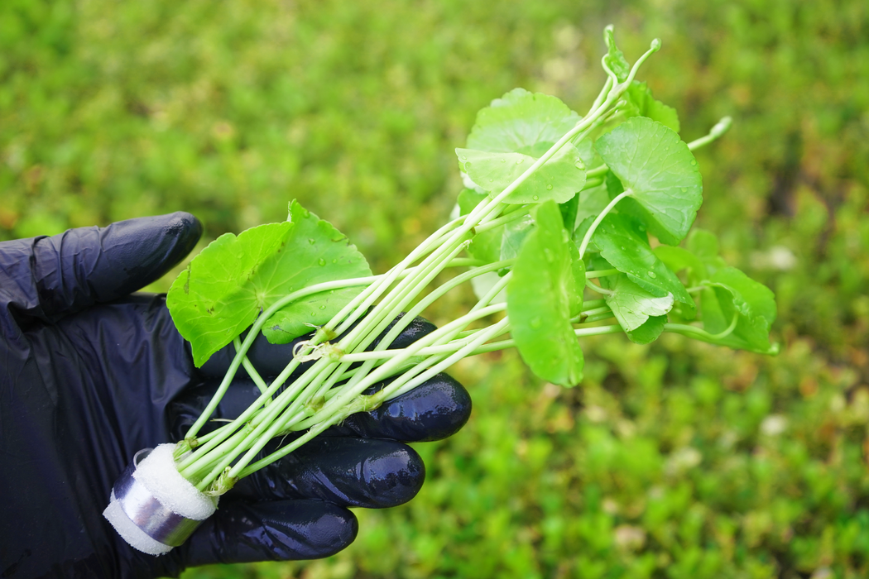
Question: I'd like to know the width of the white bandage wrap.
Answer: approximately 1.2 in

Question: The round green leaf located at [263, 281] and the white bandage wrap located at [156, 504]: distance?
Answer: approximately 2.7 in

Question: How far does the pennywort bundle lie from the point of view of this shot?
Answer: approximately 8.8 in

Question: What is the real-world size of the round green leaf located at [263, 281] at its longest?
Answer: approximately 2.2 in

